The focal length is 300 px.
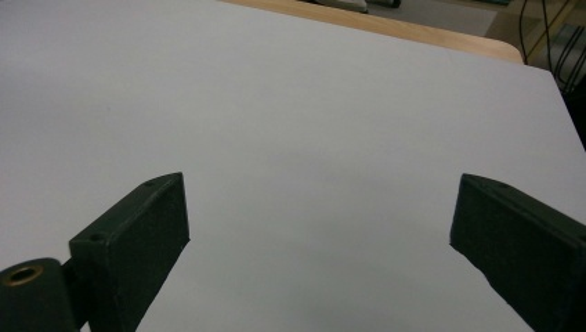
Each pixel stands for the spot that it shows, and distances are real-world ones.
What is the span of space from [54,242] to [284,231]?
122 mm

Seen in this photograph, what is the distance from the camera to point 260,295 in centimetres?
14.5

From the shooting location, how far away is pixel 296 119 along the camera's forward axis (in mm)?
230

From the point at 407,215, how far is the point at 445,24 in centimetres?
183.4

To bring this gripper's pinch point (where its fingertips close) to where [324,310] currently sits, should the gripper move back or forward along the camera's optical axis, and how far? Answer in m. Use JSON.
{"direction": "forward", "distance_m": 0.030}

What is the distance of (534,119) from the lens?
0.245m

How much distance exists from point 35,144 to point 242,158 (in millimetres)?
141

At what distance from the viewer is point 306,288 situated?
0.488 feet

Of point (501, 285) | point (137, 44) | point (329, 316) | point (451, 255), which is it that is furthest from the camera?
point (137, 44)

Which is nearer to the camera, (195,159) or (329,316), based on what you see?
(329,316)

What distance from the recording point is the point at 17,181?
181mm

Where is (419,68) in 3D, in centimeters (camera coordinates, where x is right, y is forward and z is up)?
(12.2, 28.7, 9.3)

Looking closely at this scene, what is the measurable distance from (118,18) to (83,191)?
23.8 centimetres

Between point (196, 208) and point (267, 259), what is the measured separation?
0.052m

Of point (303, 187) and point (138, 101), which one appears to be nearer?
point (303, 187)

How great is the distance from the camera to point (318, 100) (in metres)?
0.248

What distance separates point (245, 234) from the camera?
166 millimetres

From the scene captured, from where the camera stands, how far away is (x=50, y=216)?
6.59 inches

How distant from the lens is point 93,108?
0.748 feet

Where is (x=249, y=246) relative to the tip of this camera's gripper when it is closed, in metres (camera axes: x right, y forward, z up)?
(-0.032, 0.049, -0.037)

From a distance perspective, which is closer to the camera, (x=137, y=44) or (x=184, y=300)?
(x=184, y=300)

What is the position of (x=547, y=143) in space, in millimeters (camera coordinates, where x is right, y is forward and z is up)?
(195, 227, 17)

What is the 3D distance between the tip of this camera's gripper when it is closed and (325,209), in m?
0.070

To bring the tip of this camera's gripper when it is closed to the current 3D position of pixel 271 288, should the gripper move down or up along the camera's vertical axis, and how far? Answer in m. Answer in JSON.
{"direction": "down", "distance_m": 0.054}

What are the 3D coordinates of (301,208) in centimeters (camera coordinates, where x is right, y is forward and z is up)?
(0.6, 17.9, -2.5)

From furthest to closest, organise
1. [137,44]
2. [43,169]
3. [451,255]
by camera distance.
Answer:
1. [137,44]
2. [43,169]
3. [451,255]

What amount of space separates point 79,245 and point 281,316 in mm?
105
